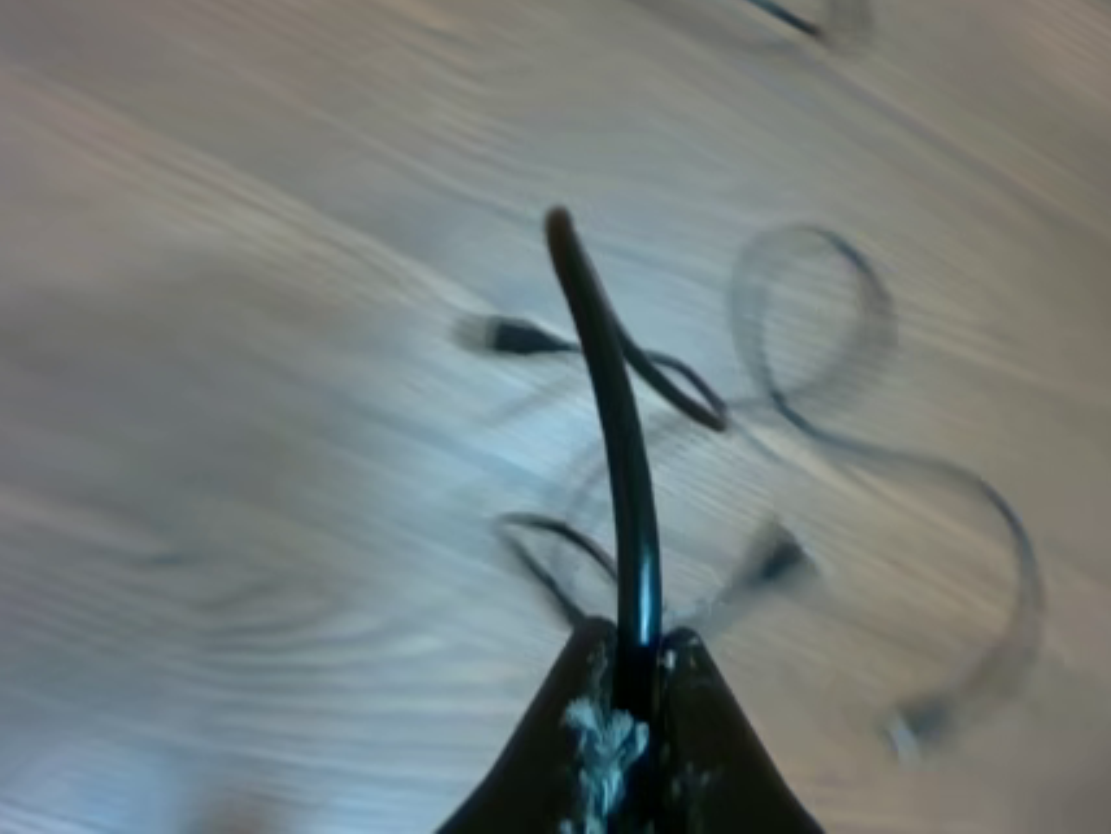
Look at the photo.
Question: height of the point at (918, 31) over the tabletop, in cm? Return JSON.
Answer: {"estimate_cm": 0.0}

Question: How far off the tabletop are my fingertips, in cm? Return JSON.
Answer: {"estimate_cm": 33.2}

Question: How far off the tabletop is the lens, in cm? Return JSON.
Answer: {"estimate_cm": 42.4}

